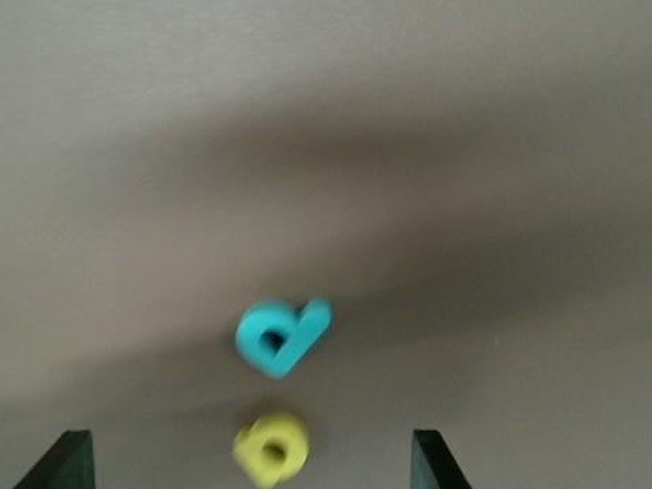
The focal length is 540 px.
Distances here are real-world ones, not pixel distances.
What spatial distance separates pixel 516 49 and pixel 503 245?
67 millimetres

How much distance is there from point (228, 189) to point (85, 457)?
92 millimetres

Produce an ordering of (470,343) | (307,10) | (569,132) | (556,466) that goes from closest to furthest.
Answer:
(307,10) → (569,132) → (470,343) → (556,466)

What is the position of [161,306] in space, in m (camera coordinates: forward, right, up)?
(0.192, -0.060, -0.022)

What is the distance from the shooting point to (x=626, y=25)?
17.8 cm

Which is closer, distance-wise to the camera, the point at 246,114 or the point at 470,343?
the point at 246,114

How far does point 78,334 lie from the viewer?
19.2cm

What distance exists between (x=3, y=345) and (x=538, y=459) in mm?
216

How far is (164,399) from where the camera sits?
0.20m

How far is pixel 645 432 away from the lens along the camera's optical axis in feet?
0.75

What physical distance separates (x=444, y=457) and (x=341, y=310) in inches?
2.95

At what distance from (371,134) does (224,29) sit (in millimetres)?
58

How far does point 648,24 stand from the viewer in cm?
17.9

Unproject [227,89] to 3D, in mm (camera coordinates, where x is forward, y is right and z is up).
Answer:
(172, -32, 50)

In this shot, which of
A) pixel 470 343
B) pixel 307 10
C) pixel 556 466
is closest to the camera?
pixel 307 10

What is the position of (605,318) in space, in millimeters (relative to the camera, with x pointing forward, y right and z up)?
(211, 105, -28)

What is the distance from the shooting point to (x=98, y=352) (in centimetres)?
19.5

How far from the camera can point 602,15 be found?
17.6cm

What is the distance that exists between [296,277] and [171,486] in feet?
0.34

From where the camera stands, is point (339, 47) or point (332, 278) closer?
point (339, 47)

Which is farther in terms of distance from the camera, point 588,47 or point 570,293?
point 570,293

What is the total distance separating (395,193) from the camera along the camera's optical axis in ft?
0.62

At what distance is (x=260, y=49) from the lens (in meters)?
0.17
